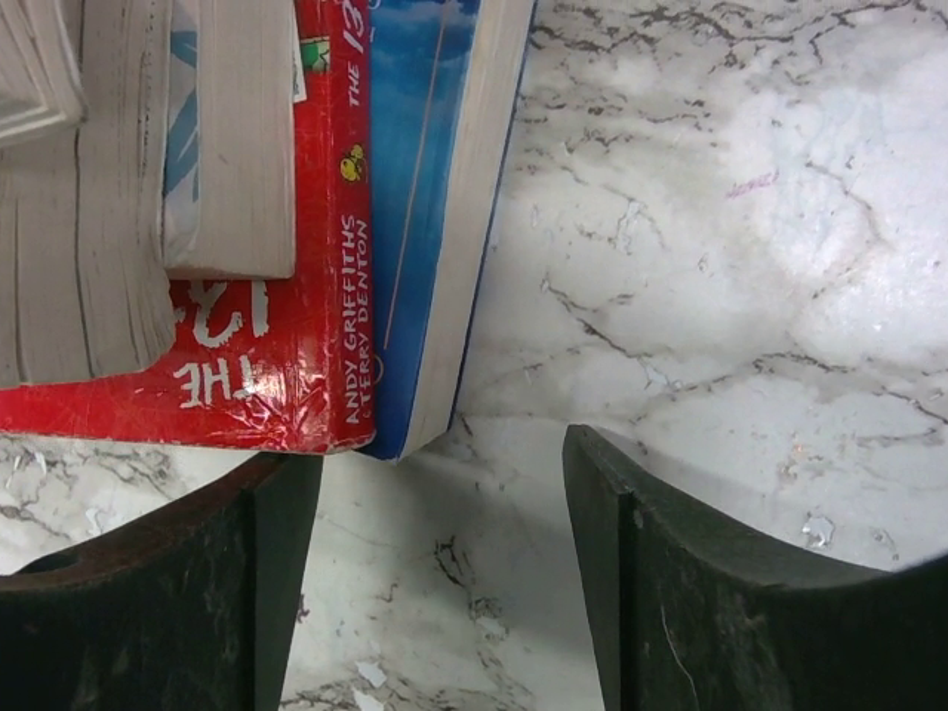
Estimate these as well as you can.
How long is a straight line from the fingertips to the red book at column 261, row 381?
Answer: 4.8 cm
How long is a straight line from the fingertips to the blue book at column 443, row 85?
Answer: 7.6 cm
